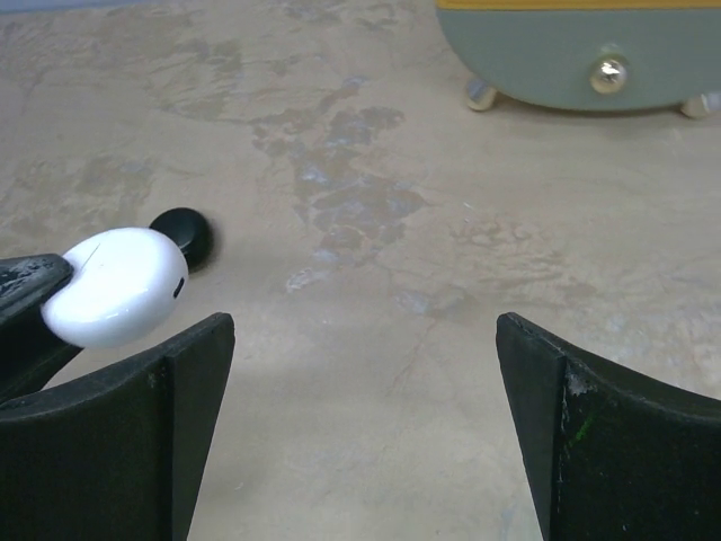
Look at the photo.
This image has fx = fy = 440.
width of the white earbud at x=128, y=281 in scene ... 3.6 centimetres.
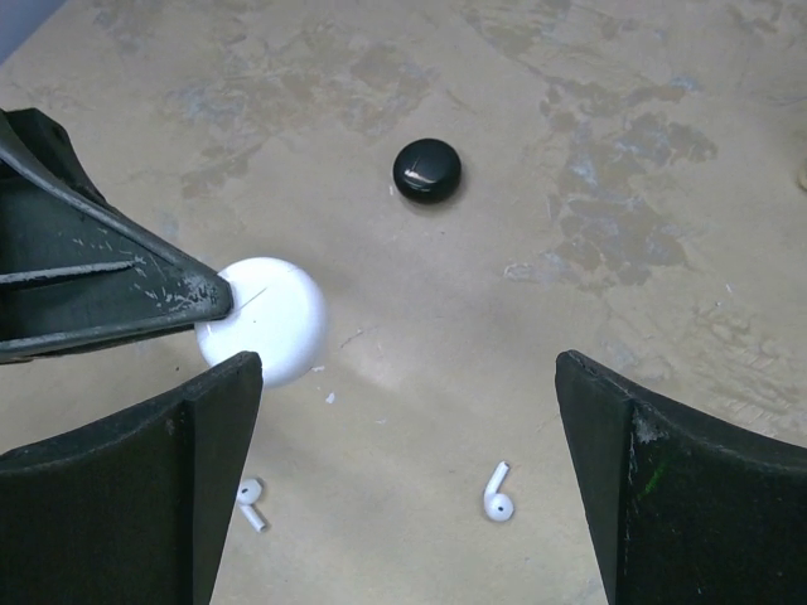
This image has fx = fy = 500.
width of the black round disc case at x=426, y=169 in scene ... 4.8 centimetres.
